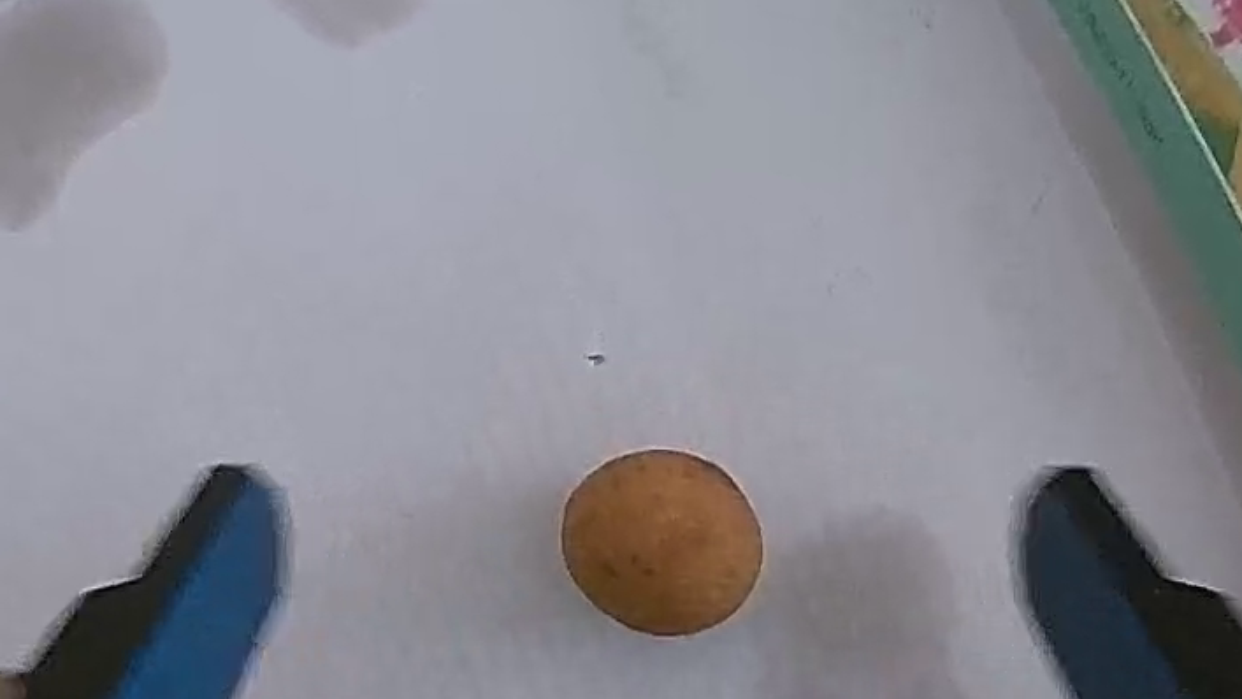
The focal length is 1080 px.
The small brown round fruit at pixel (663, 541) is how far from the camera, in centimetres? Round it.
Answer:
13 centimetres
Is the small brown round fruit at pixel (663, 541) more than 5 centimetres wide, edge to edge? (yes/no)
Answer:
no
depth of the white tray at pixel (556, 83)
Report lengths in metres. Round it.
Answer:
0.18 metres
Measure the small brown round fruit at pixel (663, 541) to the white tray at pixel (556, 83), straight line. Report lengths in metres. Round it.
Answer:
0.08 metres
